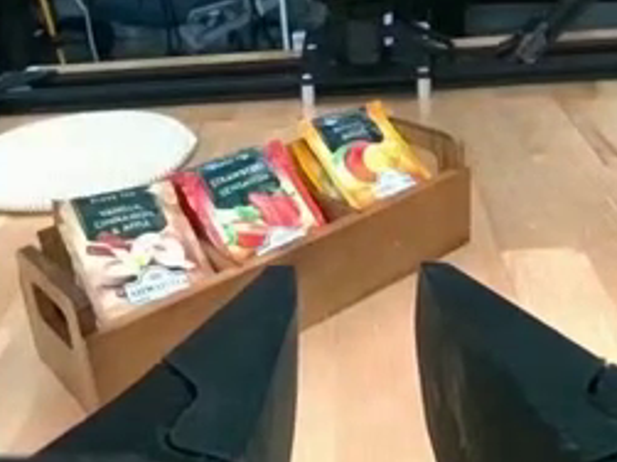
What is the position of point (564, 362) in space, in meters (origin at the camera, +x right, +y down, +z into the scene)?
(0.024, 0.012, 0.076)

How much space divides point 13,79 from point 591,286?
0.617m

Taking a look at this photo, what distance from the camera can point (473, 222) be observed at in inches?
19.96

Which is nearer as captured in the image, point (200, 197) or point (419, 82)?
point (200, 197)

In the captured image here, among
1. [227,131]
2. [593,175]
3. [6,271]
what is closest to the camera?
[6,271]

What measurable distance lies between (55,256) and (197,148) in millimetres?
284

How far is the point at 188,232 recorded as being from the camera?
405 mm

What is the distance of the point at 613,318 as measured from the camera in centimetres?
40.6

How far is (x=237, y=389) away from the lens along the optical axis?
0.227ft

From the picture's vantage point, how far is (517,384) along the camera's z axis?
0.074 metres

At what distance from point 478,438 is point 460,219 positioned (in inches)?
15.54

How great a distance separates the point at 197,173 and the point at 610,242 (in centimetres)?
24.5

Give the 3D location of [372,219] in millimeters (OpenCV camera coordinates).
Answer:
(33, -6, 424)

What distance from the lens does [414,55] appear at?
2.407 feet

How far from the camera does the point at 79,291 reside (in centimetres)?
35.4

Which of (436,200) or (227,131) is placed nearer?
(436,200)

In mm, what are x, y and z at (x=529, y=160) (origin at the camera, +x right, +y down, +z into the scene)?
(161, -52, 583)

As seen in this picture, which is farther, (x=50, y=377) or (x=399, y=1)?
(x=399, y=1)

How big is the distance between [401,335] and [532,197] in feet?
0.576

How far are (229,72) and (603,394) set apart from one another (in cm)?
74.7

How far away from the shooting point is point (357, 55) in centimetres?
72.9

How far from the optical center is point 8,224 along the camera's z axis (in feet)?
1.806

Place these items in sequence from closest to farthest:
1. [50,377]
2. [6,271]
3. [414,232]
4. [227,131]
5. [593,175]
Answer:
1. [50,377]
2. [414,232]
3. [6,271]
4. [593,175]
5. [227,131]
